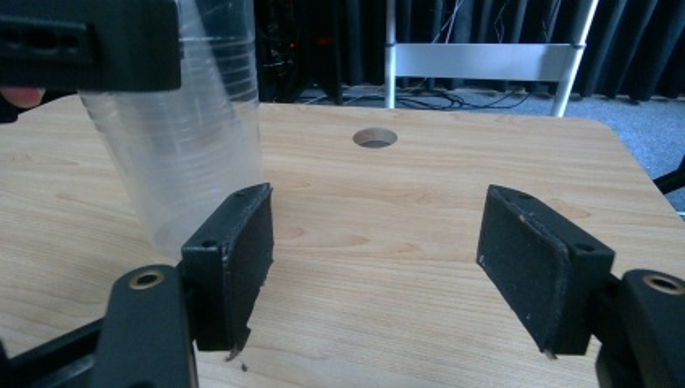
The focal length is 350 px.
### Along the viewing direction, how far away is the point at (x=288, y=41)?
197.1 cm.

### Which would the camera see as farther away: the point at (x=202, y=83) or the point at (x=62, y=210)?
The point at (x=62, y=210) sits farther back.

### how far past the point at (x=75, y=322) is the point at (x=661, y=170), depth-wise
Around 112.0 cm, I think.

